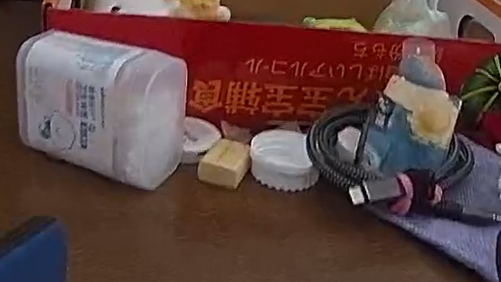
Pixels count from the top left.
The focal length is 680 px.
**Question:** In comparison with the purple cloth pouch, is the red cardboard box at (288, 73) positioned left or right in the photo?
(a) left (b) right
**Answer:** a

**Question:** From the purple cloth pouch, is the yellow block at (222, 163) down or up in the frame?
(a) up (b) down
**Answer:** a

**Question:** Horizontally, relative to the white cap at (280, 159), is the purple cloth pouch left or right in the picture?
(a) left (b) right
**Answer:** b

